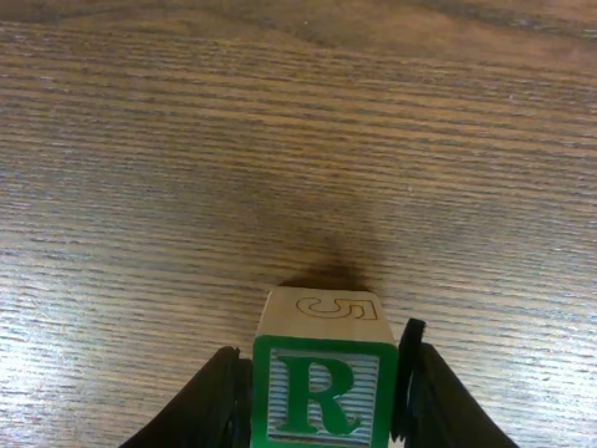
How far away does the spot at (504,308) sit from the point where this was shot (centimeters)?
I'd say 11.1 cm.
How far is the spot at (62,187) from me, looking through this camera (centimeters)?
About 11.1 cm.
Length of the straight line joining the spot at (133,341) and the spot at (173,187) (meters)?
That's roughly 0.048 m.
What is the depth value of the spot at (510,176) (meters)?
Roughly 0.104 m from the viewpoint.
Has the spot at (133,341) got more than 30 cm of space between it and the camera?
No.
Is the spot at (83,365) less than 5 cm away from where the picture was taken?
No.
